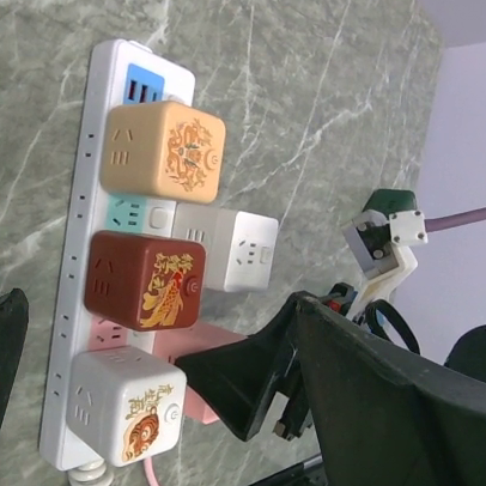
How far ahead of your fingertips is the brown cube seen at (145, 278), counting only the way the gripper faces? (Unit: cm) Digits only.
8.1
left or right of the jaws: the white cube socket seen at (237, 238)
right
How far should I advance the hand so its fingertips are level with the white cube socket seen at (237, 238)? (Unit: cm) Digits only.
13.8
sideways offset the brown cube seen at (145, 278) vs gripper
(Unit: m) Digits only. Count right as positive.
-0.015
